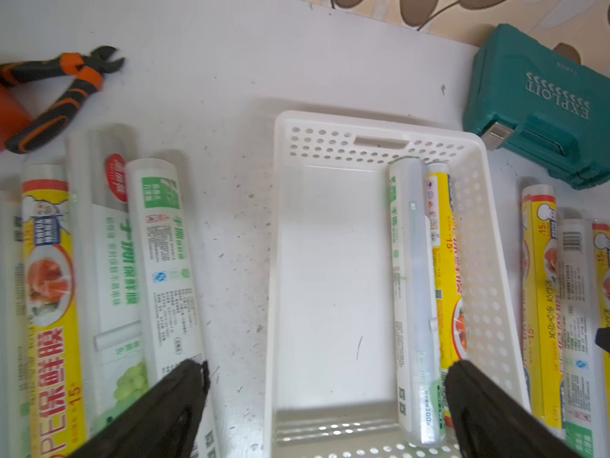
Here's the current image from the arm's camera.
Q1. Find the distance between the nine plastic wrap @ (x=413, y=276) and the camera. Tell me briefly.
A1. The camera is separated from the nine plastic wrap @ (x=413, y=276) by 11.3 in.

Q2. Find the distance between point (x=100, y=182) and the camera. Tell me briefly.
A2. The camera is separated from point (x=100, y=182) by 10.5 in.

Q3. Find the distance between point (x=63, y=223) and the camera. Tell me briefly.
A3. The camera is separated from point (x=63, y=223) by 10.5 in.

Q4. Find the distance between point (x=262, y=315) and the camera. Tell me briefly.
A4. The camera is separated from point (x=262, y=315) by 11.8 in.

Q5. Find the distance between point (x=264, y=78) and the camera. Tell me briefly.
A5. The camera is separated from point (x=264, y=78) by 14.7 in.

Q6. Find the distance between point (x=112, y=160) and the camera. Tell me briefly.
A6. The camera is separated from point (x=112, y=160) by 11.0 in.

